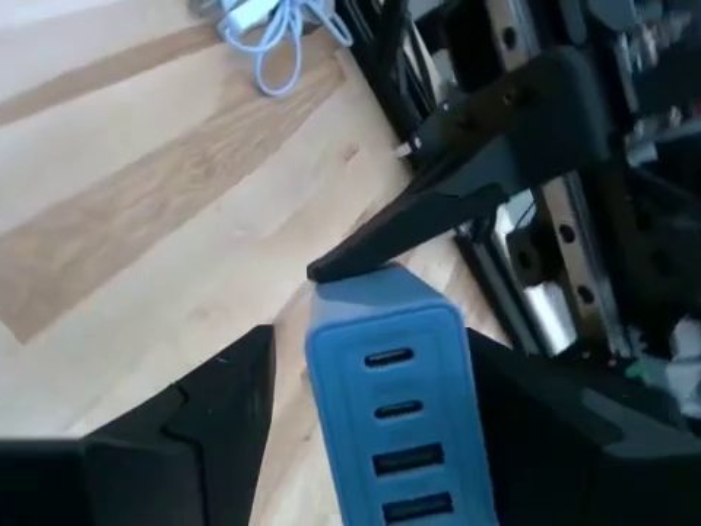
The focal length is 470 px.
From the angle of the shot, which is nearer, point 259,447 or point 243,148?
point 259,447

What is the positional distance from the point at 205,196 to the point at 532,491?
27.4 cm

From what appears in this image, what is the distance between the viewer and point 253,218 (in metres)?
0.335

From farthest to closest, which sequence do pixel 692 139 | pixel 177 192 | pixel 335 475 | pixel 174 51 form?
pixel 174 51 > pixel 177 192 > pixel 692 139 > pixel 335 475

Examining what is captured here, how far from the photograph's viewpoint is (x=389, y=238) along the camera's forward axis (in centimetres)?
12.0

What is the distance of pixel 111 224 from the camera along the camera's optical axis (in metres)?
0.253

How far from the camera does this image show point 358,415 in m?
0.082

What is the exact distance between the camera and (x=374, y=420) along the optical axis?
0.270ft

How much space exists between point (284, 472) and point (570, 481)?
270 mm

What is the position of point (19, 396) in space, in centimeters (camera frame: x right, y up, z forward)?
(-14.9, -6.0, 20.2)

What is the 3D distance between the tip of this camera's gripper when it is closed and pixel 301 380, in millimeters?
235

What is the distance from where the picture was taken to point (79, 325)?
0.748 ft

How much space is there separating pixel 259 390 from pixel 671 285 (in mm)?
119

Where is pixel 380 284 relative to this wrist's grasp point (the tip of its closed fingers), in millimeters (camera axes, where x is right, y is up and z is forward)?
(3, 14, -6)

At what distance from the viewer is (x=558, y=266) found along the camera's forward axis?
168 mm

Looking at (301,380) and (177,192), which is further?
(301,380)

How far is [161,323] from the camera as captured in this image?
0.860 feet

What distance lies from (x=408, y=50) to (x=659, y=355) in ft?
1.603

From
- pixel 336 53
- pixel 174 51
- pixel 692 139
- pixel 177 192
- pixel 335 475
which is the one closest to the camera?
pixel 335 475

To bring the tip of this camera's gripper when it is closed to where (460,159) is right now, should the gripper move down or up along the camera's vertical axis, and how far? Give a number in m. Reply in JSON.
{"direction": "up", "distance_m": 0.046}

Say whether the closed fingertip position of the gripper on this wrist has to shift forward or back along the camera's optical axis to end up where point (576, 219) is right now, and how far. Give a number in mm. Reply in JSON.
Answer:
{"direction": "forward", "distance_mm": 37}

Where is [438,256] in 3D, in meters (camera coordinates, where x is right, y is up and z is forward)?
(0.095, 0.007, 0.526)

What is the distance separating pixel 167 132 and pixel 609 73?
0.251m

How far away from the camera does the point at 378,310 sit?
0.269ft

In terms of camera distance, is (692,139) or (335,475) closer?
(335,475)

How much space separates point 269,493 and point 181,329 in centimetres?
11.7

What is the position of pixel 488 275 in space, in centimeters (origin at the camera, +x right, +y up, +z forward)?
(16.3, -1.5, 57.7)
